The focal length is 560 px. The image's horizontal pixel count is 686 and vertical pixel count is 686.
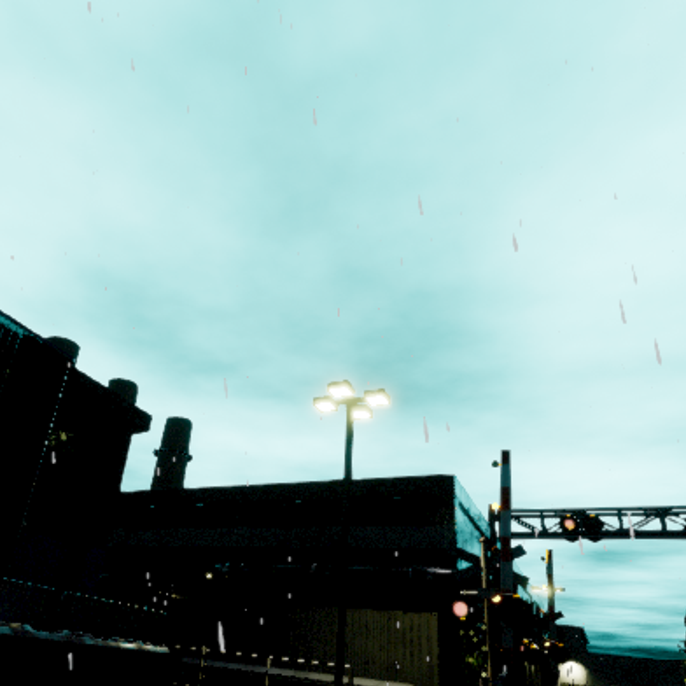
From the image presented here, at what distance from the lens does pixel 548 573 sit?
24678mm

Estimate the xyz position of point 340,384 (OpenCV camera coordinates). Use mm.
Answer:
(-246, 1432, 17474)

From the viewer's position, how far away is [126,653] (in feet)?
21.7

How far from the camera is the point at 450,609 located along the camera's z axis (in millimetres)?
13703

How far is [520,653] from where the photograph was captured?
76.2 ft

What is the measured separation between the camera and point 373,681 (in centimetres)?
1981

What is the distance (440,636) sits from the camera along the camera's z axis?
20.4 metres

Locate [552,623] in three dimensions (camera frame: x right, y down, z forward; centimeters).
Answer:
(833, 1176, 2363)

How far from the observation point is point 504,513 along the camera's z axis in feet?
48.2

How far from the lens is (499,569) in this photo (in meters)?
14.2

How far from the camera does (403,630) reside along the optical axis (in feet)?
67.2
